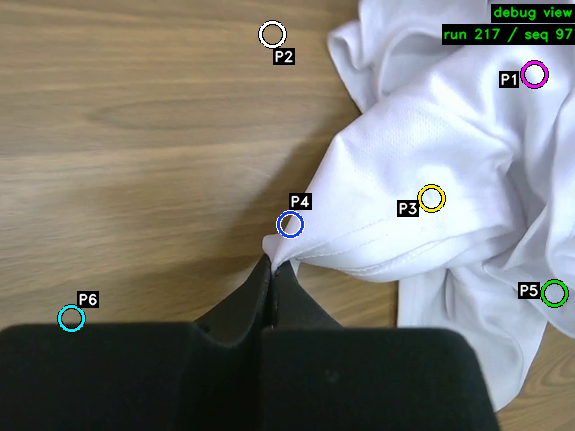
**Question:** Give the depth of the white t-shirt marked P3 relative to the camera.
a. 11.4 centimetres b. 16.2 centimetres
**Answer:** b

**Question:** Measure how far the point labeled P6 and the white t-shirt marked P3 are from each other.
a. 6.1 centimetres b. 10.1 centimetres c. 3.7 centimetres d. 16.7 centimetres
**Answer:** d

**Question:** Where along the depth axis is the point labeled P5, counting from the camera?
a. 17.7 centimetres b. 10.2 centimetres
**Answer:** a

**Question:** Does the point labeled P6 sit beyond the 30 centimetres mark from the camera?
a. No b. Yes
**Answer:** a

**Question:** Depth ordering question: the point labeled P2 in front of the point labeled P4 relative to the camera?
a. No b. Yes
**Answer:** a

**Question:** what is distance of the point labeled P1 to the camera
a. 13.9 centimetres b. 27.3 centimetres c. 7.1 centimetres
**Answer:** a

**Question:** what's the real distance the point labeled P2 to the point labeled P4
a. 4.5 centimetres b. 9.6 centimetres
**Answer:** b

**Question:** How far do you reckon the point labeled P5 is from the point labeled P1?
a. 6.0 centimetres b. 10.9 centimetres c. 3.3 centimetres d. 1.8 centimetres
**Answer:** b

